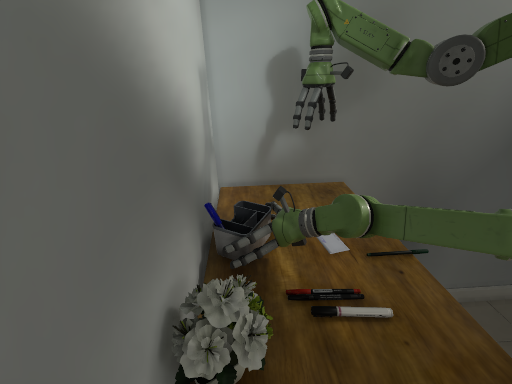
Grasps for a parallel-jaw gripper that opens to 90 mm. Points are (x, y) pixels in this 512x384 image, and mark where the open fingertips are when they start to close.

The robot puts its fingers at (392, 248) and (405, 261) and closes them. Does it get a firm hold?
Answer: Yes

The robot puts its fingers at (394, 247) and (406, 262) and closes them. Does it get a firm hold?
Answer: Yes

